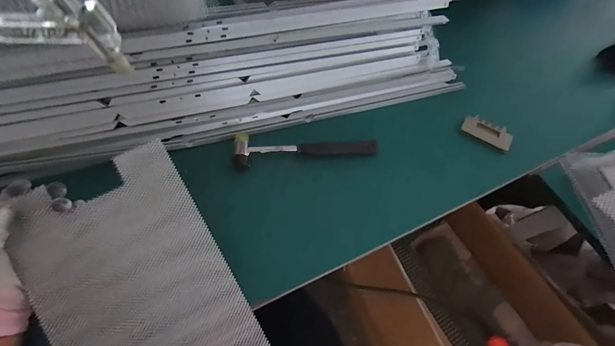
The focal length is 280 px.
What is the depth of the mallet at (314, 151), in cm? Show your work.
Endpoints: (234, 151), (377, 151)
Actual span: about 23.5 cm
Span in pixels = 377 - 234 = 143 px
Distance = focal length * actual span / span in pixels = 280 * 23.5 / 143 = 46.0 cm
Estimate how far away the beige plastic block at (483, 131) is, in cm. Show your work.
Endpoints: (464, 119), (511, 143)
Actual span: about 9.5 cm
Span in pixels = sqrt((511 - 464)^2 + (143 - 119)^2) = 53 px
Distance = focal length * actual span / span in pixels = 280 * 9.5 / 53 = 50.2 cm
